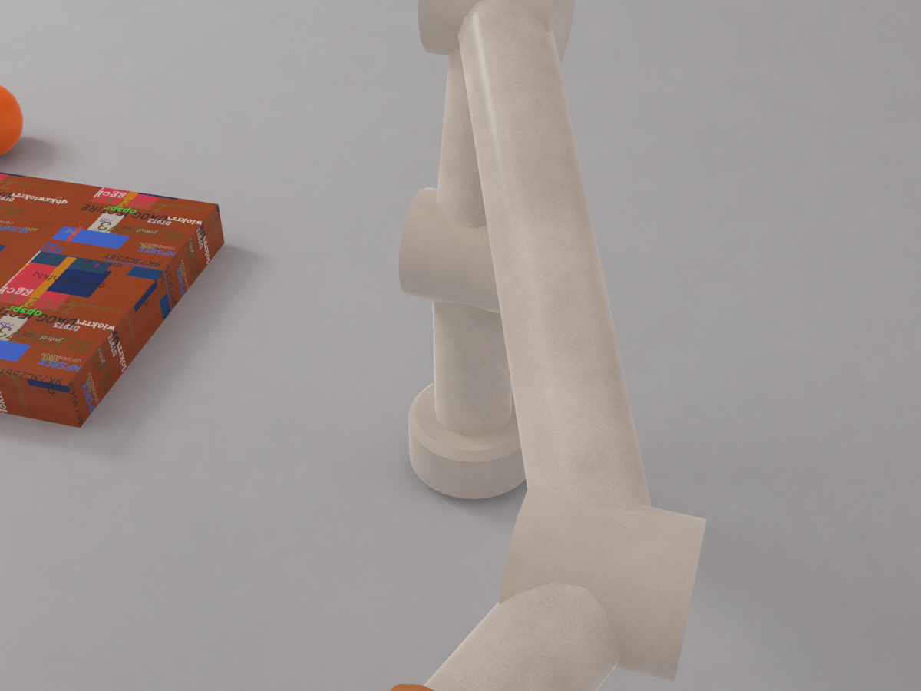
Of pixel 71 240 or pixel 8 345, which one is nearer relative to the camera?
pixel 8 345

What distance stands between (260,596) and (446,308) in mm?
165

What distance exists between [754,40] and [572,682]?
84.4 cm

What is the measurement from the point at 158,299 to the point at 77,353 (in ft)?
0.255

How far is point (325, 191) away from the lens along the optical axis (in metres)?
0.830

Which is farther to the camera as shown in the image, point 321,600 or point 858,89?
point 858,89

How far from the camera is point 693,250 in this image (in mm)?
768

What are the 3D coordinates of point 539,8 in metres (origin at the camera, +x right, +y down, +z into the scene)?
(0.032, -0.138, 0.456)

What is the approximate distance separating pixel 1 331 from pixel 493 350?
0.986 ft

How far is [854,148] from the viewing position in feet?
2.885

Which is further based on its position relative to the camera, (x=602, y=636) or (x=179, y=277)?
(x=179, y=277)

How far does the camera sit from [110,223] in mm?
737

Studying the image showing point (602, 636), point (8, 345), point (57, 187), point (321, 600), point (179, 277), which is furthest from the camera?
point (57, 187)

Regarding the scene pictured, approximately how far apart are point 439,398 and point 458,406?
14 millimetres

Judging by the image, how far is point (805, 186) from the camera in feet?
2.739

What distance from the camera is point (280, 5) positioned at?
3.633 ft

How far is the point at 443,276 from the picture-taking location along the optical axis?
0.508 meters

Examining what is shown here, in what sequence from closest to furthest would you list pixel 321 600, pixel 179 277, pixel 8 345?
pixel 321 600 → pixel 8 345 → pixel 179 277

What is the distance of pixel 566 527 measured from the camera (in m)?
0.347

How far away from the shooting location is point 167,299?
0.707 meters

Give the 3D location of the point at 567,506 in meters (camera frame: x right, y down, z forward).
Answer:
(0.034, 0.051, 0.353)

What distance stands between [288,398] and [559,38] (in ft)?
0.899

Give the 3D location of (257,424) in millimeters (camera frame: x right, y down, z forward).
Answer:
(-115, 45, 633)
